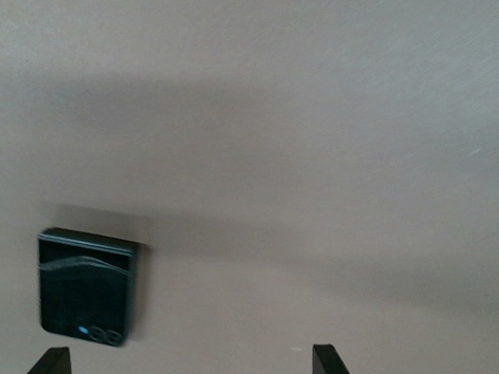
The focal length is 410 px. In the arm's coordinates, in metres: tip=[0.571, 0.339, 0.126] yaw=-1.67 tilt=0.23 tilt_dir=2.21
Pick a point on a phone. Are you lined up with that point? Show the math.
Phone: at (87, 287)
Where the gripper would land: (232, 240)
Error right in the picture: about -0.106 m
Error up in the picture: about -0.036 m
Picture right, in the arm's axes = (cos(yaw), sin(yaw)) = (cos(-1.67), sin(-1.67)) = (-0.099, -0.995)
Picture up, in the arm's axes = (-sin(yaw), cos(yaw)) = (0.995, -0.099)
Move = error right * picture right + error up * picture up = -0.106 * (-0.099, -0.995) + (-0.036) * (0.995, -0.099) = (-0.025, 0.109) m
Target = tip + move = (0.571, 0.339) + (-0.025, 0.109) = (0.546, 0.448) m
Distance to move = sqrt((-0.025)^2 + 0.109^2) = 0.112 m
Lined up (within 0.02 m)? 0.112 >= 0.02, so no
